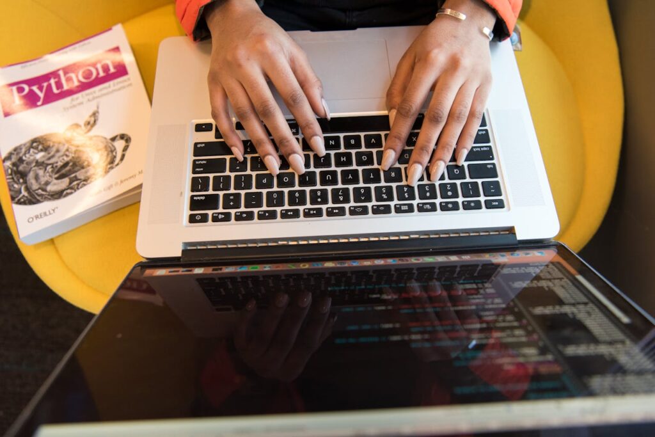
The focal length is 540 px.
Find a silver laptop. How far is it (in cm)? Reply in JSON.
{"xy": [353, 141], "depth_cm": 48.6}
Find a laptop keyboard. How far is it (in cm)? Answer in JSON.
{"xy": [336, 178], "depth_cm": 47.2}
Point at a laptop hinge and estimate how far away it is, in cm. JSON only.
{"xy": [347, 245], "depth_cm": 46.4}
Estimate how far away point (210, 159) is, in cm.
48.5
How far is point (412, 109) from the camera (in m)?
0.476
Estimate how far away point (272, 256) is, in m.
0.458
